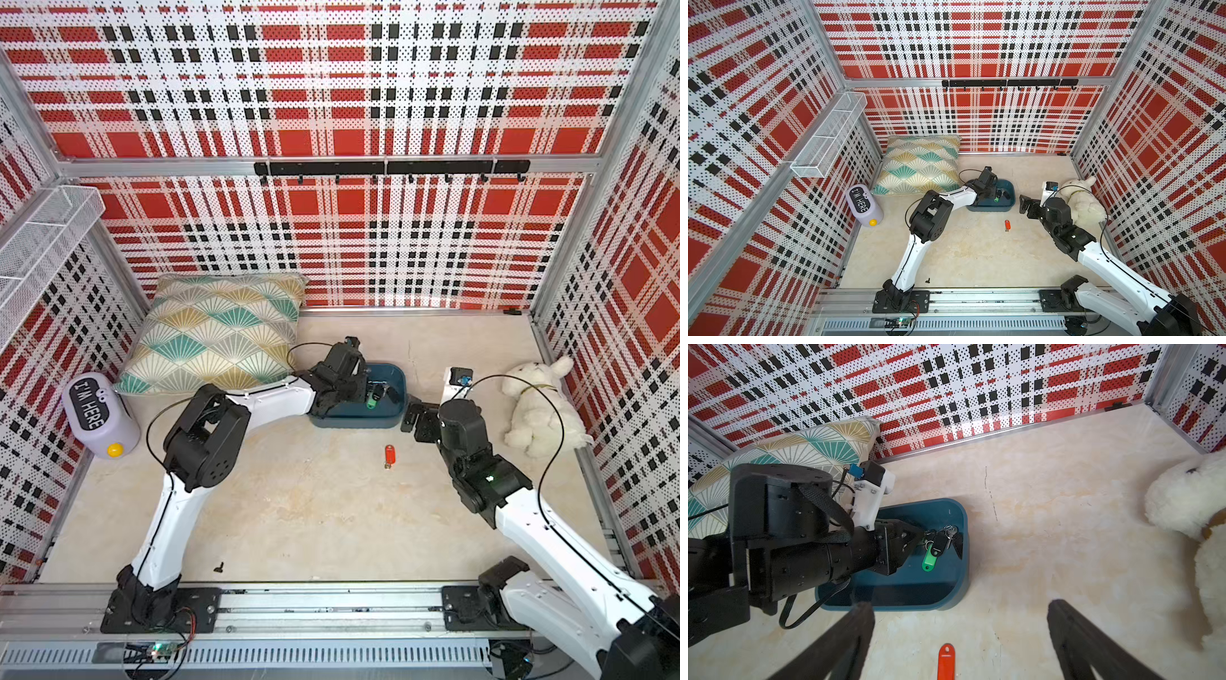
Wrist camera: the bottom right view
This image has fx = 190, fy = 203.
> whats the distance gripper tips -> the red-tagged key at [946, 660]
20.4cm, roughly.
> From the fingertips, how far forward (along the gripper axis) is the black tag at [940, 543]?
That'd be 22.1cm.
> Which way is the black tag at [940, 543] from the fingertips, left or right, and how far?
Roughly 3.6cm left.
